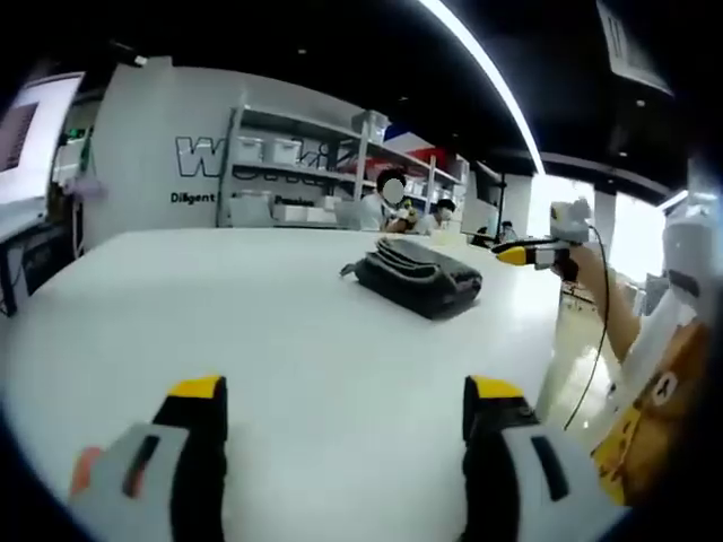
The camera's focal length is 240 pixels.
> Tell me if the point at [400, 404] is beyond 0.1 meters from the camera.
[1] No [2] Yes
2
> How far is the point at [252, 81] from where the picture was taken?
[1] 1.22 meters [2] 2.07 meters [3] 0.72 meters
2
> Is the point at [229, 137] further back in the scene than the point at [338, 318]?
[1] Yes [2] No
1
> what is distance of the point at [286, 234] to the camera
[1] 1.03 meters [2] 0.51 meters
1
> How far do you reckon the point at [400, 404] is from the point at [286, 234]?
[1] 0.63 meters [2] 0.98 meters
2
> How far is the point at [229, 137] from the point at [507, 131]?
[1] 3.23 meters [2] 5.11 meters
2
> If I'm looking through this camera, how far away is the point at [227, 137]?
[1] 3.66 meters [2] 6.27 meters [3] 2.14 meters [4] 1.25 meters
3
